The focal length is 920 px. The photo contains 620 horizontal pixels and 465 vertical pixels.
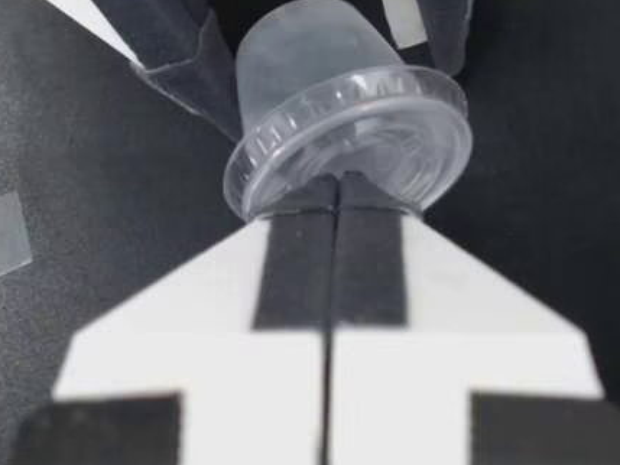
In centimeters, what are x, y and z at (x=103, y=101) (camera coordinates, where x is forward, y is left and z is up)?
(20.0, 4.5, 2.8)

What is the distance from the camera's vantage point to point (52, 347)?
20.2 centimetres

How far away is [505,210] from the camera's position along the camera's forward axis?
6.93 inches

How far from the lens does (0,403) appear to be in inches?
8.07

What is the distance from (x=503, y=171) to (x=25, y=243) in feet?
0.344

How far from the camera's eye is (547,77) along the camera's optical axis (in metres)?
0.175

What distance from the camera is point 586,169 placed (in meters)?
0.173

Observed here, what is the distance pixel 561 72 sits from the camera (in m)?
0.174

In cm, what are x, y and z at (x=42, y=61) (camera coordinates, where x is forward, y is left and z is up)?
(20.5, 5.9, 3.8)

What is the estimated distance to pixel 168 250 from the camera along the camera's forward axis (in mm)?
195

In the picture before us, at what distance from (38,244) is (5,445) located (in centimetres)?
4.5

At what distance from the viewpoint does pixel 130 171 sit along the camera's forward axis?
0.650 feet

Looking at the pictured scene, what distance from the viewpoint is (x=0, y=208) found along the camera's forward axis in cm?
20.6

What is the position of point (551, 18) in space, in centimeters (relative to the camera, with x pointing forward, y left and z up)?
(17.5, -4.6, 4.1)

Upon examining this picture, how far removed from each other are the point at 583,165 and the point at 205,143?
77mm

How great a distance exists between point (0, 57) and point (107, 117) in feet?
0.100
